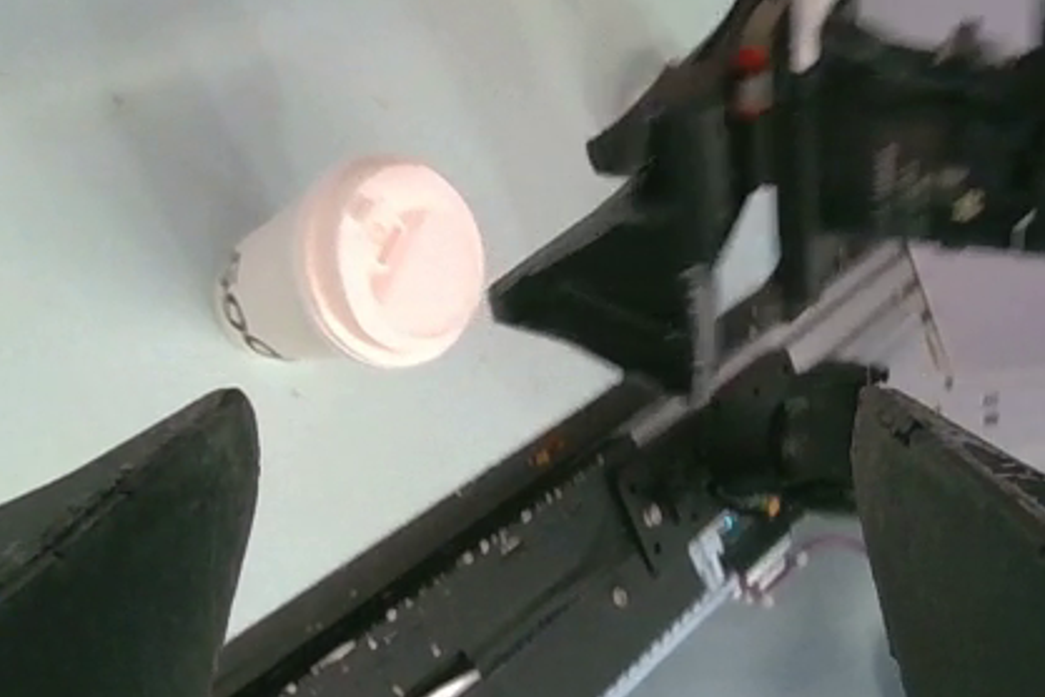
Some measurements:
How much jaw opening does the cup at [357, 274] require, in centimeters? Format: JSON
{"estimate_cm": 7.8}
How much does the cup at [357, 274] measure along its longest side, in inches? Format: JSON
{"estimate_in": 4.6}
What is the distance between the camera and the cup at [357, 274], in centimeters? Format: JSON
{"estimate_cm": 43.0}
